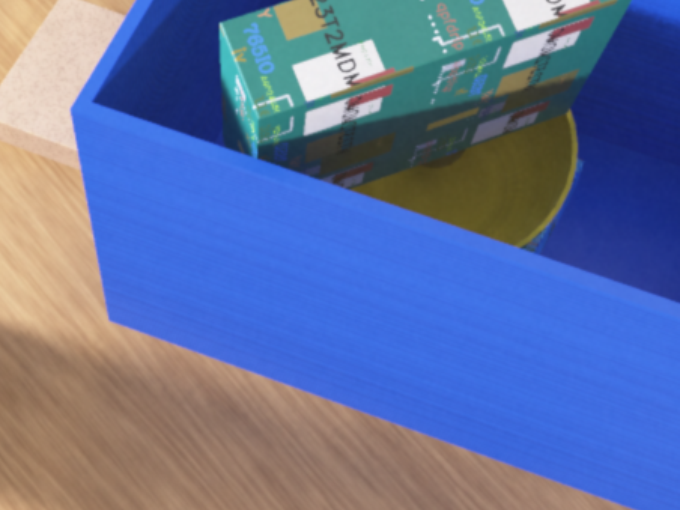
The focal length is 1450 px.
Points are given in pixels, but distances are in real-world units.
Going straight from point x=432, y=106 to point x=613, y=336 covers 6.1 inches.
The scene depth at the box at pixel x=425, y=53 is 27.4 inches.
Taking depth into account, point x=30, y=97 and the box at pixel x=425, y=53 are 14.2 inches apart.
